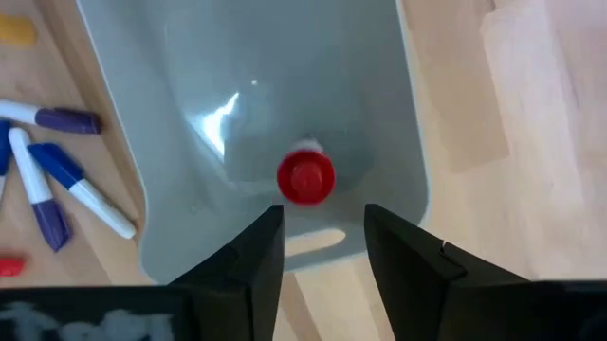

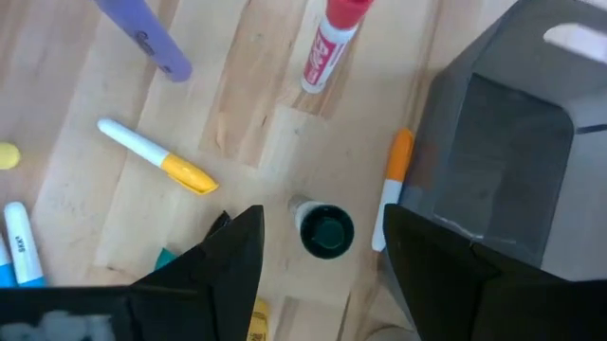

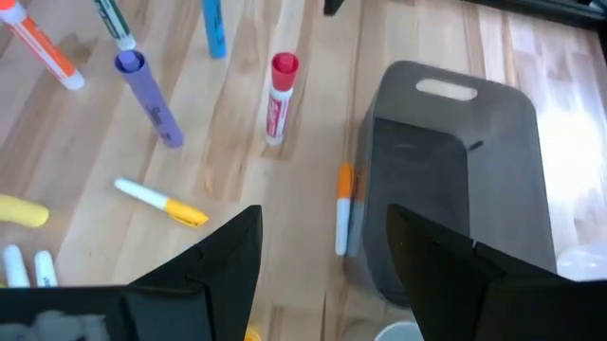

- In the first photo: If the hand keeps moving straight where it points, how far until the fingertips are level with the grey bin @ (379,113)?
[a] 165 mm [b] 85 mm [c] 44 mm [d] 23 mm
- b
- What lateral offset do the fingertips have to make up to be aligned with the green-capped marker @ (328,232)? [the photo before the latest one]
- 2 mm to the left
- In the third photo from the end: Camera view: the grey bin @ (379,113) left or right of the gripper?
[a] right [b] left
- a
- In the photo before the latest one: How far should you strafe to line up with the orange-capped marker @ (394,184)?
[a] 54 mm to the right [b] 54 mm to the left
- a
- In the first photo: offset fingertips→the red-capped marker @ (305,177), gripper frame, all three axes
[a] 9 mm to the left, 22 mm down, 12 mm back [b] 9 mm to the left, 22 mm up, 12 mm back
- b
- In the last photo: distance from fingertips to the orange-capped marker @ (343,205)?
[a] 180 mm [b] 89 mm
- a
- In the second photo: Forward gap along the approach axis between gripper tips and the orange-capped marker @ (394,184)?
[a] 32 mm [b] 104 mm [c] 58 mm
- b
